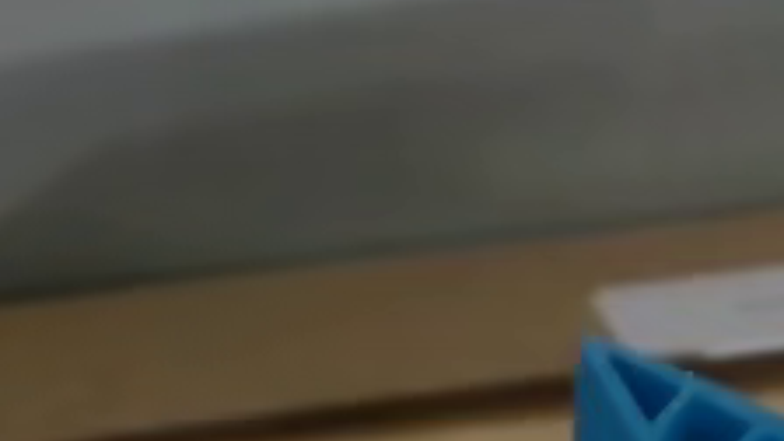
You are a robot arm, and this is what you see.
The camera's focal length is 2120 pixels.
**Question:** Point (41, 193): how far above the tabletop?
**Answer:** 0.0 cm

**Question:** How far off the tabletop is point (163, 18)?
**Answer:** 0.0 cm

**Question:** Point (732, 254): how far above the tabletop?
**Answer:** 2.2 cm

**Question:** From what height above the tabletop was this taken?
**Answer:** 30.9 cm

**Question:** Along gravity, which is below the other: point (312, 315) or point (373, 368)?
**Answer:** Point (312, 315)

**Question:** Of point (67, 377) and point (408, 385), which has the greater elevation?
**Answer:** Point (408, 385)

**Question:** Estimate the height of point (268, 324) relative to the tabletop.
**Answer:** 2.5 cm

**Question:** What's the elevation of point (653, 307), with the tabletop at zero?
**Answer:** 4.0 cm

